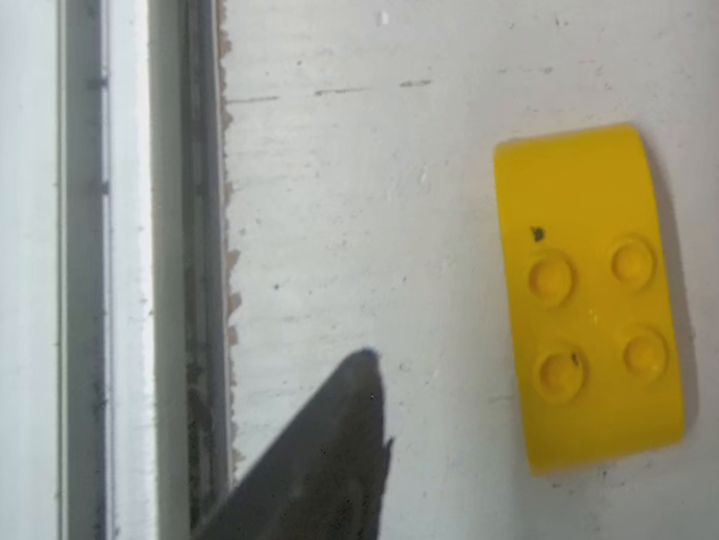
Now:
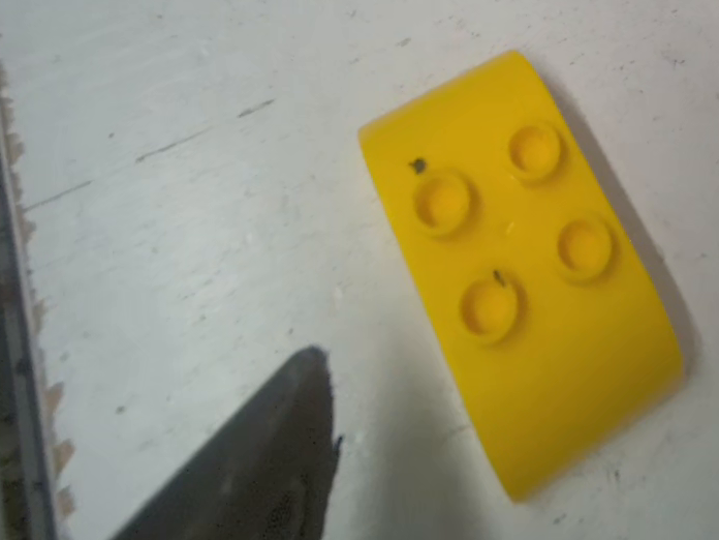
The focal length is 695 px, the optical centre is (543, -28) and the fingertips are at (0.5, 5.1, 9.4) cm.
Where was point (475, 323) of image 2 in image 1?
[547, 382]
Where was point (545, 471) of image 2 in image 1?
[559, 461]
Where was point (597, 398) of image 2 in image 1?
[613, 446]
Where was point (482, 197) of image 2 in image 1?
[580, 285]
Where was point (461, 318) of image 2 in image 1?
[538, 372]
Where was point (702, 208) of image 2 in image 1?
out of view
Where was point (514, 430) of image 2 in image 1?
[550, 449]
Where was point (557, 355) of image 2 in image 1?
[598, 416]
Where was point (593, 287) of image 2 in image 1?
[642, 388]
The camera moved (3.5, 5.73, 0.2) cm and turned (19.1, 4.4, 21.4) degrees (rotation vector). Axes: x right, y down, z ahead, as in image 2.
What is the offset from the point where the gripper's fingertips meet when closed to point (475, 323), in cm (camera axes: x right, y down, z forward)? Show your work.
Same point in image 1: (547, 382)
Lens distortion: small
With the camera's turn undone = (547, 382) rotated by (-19.1, -4.4, -21.4) degrees = (735, 745)
Disparity in y = 745 − 323 = 422 px
Pixels from centre = 745 − (-28) = 773 px
Depth = (focal length × move down − pixels from centre × move ahead) / disparity = (695 × 5.73 − 773 × 0.2) / 422 = (3982.35 − 154.6) / 422 = 3827.75 / 422 = 9.1 cm
Right of the camera ≈ -0.9 cm
Down from the camera ≈ 4.3 cm
From the fingertips = (right, down, depth) − fingertips = (-0.9, 4.3, 9.1) − (0.5, 5.1, 9.4) = (-1.4, -0.8, -0.3) cm
Would closing now pinch that exact spot? yes
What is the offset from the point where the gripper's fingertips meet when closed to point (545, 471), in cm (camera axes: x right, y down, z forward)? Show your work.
Same point in image 1: (559, 461)
Lens distortion: small
With the camera's turn undone = (559, 461) rotated by (-19.1, -4.4, -21.4) degrees = (799, 868)
Disparity in y = 868 − 471 = 397 px
Pixels from centre = 868 − (-28) = 896 px
Depth = (focal length × move down − pixels from centre × move ahead) / disparity = (695 × 5.73 − 896 × 0.2) / 397 = (3982.35 − 179.2) / 397 = 3803.15 / 397 = 9.6 cm
Right of the camera ≈ 0.0 cm
Down from the camera ≈ 6.4 cm
From the fingertips = (right, down, depth) − fingertips = (0.0, 6.4, 9.6) − (0.5, 5.1, 9.4) = (-0.5, 1.3, 0.2) cm
Would closing now pinch that exact spot? maybe
